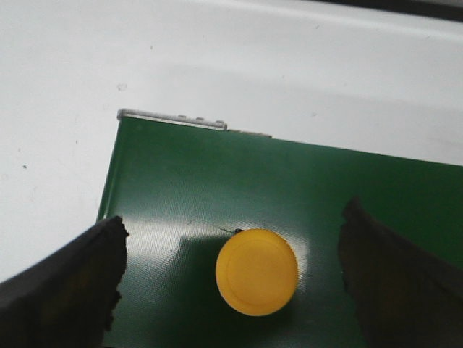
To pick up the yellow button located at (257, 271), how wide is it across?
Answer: About 4 cm.
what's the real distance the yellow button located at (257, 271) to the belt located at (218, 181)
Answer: About 9 cm.
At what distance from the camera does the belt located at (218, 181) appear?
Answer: About 24 cm.
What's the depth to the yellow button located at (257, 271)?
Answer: About 16 cm.
